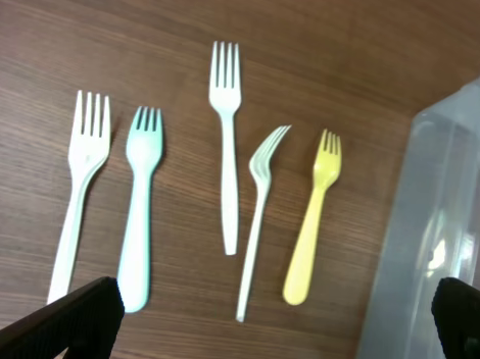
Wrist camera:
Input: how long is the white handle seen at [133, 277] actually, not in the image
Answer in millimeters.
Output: 103
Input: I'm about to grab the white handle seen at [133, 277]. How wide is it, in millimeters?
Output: 18
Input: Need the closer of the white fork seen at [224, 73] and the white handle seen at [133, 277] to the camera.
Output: white handle
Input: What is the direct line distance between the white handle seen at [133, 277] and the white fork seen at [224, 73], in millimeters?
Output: 184
